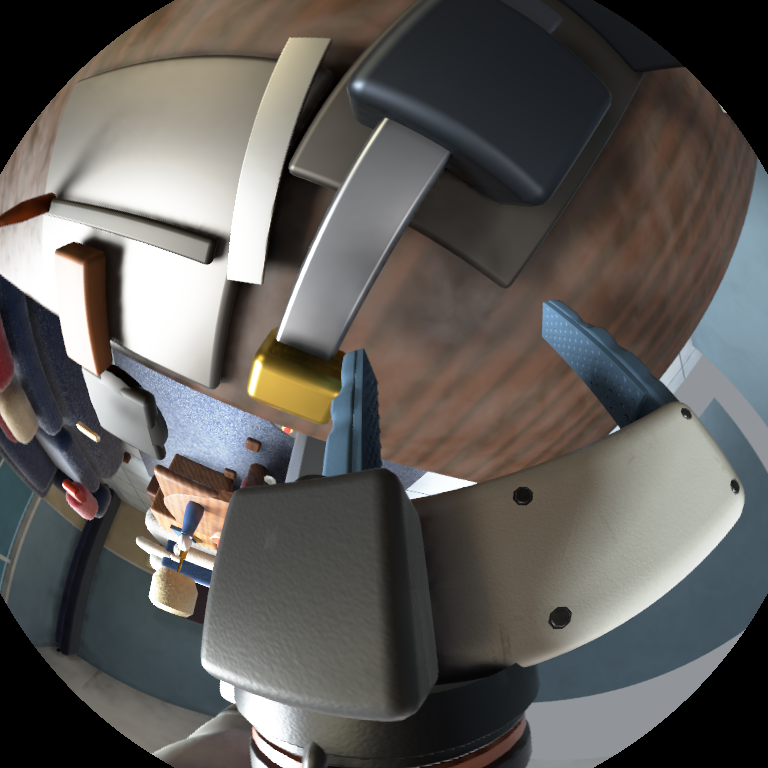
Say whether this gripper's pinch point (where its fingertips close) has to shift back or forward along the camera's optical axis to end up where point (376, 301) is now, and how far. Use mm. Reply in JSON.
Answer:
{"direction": "forward", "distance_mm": 51}

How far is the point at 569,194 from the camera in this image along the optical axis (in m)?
0.109

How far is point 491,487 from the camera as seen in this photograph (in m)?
0.049

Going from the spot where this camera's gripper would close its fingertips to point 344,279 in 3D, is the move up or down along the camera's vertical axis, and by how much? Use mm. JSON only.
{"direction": "up", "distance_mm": 37}

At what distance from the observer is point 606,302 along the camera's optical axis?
18.2cm

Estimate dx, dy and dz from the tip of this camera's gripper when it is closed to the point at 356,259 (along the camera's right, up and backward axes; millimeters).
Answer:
(-6, 45, 29)

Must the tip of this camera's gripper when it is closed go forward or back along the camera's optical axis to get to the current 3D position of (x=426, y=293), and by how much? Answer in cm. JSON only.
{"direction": "forward", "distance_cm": 4.8}

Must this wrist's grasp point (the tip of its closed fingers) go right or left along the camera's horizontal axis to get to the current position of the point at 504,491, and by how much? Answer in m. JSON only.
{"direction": "right", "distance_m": 0.031}

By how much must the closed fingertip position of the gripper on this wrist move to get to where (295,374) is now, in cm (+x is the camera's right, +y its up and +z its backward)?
(-3.7, -0.6, 1.2)

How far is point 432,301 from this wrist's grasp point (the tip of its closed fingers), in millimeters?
84

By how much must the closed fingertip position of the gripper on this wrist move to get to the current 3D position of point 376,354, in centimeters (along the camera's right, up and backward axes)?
(0.0, 1.4, -7.9)

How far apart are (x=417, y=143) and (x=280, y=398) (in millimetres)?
138

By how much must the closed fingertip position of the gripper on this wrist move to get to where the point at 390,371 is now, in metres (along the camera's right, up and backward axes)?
(0.012, 0.000, -0.090)

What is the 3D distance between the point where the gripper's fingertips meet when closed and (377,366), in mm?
87

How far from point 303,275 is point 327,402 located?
6.5 cm

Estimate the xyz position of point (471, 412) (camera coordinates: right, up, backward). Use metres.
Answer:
(0.090, -0.029, -0.261)

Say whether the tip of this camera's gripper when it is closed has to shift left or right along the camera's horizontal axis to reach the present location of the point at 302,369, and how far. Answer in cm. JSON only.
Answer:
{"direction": "left", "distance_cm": 3.4}

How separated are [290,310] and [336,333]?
2.6cm

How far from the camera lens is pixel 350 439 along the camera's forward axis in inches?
3.32

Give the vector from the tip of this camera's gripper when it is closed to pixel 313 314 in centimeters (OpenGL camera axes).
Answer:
(-2.8, 2.4, 1.3)
